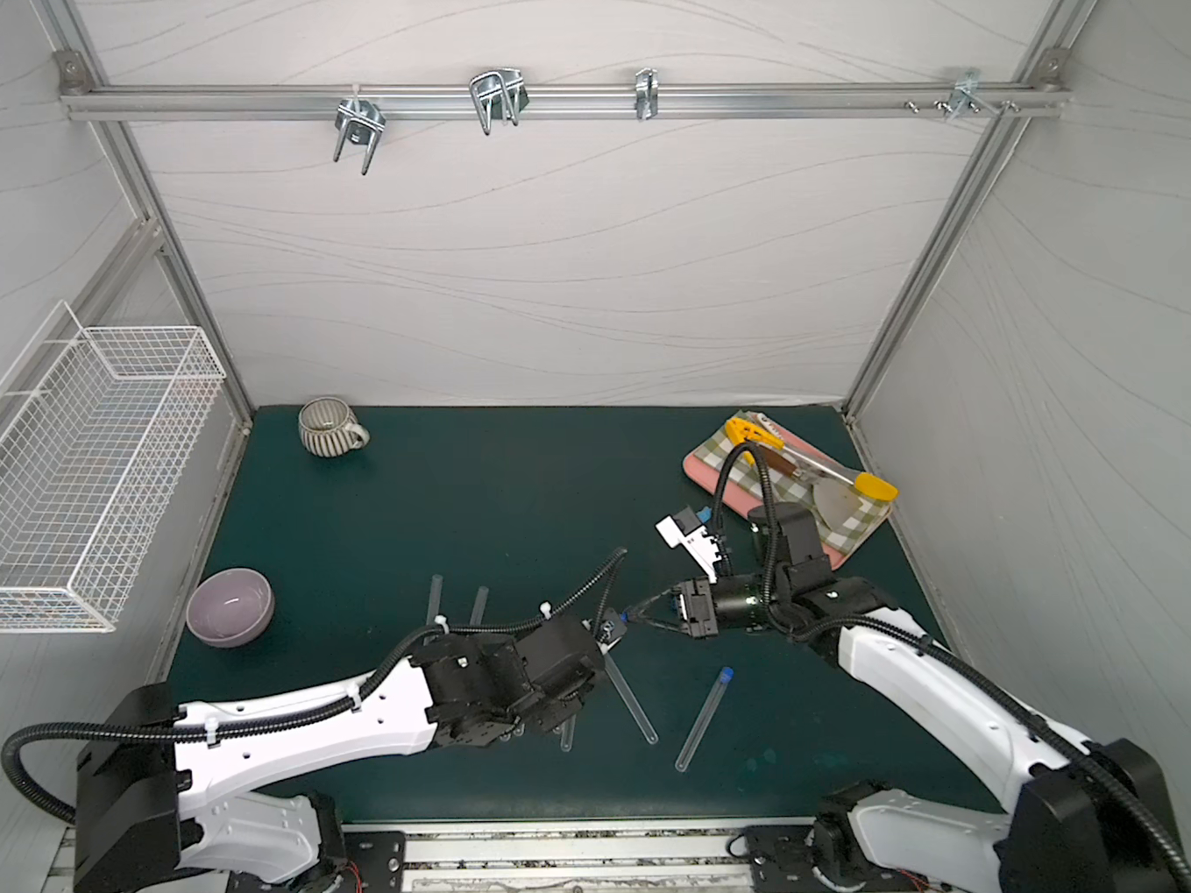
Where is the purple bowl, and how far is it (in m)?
(233, 607), 0.938 m
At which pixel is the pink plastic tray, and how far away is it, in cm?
(808, 444), 116.8 cm
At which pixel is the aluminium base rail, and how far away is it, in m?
(406, 865), 0.754 m
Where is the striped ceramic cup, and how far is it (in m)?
(329, 429), 1.105 m
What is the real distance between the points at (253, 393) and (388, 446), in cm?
31.0
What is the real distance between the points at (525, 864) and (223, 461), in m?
0.86
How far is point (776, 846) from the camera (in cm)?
75.9
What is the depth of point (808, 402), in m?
1.28
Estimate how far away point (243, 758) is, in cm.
43.2
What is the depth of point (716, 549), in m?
0.73
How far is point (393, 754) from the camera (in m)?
0.50
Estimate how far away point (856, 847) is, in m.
0.65
